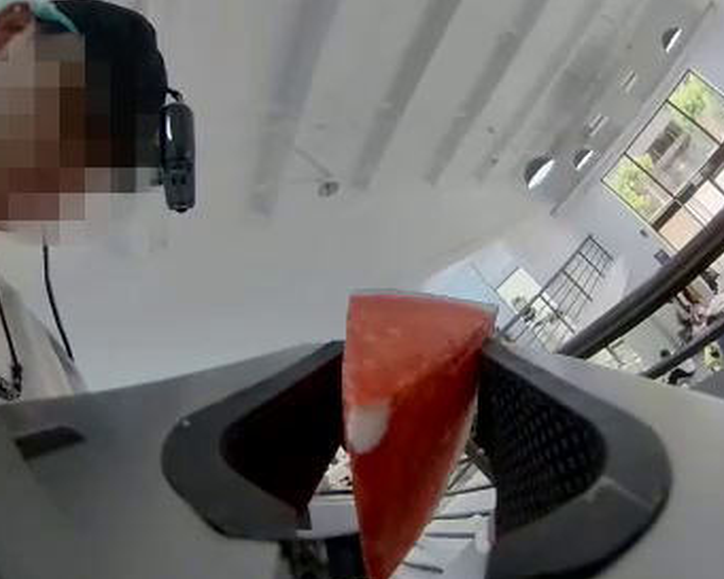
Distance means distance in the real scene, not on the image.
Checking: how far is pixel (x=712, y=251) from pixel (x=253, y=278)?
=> Roughly 3.80 m.
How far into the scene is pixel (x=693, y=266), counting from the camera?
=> Roughly 0.55 m.
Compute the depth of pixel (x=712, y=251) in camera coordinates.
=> Roughly 0.50 m.
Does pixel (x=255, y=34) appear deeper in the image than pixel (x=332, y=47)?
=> No.
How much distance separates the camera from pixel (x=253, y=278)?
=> Roughly 3.70 m.
